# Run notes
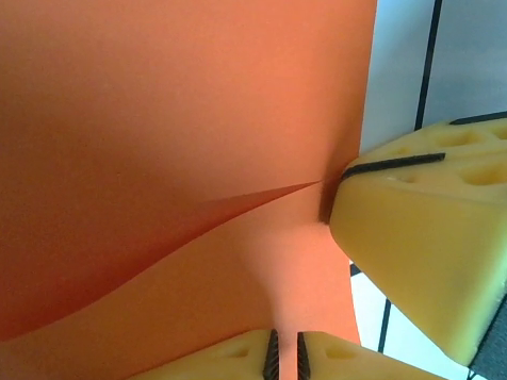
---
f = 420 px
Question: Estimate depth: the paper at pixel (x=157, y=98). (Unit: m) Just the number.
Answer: 0.06

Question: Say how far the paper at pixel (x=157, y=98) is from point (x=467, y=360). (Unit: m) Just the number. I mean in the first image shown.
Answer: 0.07

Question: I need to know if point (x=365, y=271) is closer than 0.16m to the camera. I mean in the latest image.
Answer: yes

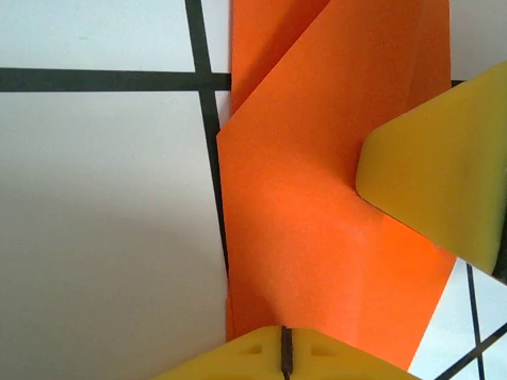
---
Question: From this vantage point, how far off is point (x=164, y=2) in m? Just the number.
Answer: 0.09

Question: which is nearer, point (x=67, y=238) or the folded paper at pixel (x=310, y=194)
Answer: point (x=67, y=238)

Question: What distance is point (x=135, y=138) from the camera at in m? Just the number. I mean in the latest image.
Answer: 0.08

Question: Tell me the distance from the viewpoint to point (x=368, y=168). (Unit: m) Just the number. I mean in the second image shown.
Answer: 0.10

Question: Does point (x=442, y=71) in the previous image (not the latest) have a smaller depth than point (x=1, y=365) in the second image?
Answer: no

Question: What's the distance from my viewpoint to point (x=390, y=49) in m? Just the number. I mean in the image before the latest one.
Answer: 0.10

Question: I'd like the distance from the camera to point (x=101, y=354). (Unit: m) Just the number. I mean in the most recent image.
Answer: 0.08

